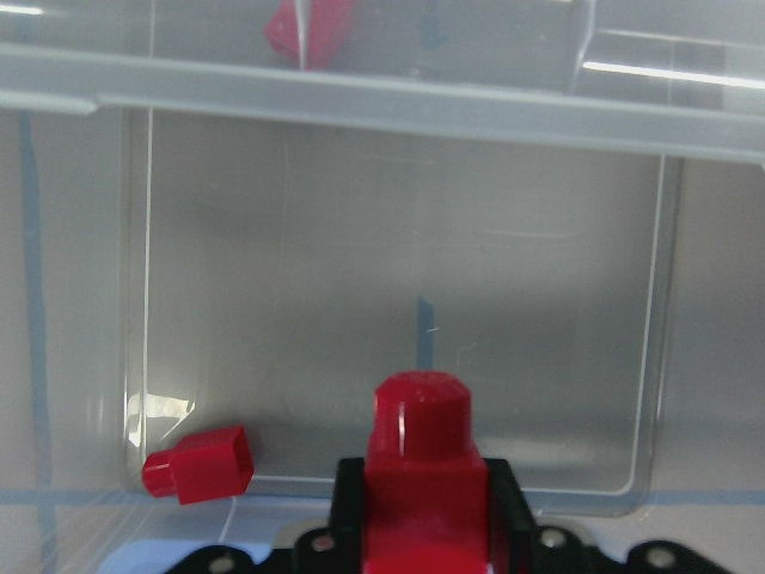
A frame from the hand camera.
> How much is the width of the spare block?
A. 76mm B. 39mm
B. 39mm
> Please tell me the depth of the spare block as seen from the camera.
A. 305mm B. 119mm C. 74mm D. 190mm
A. 305mm
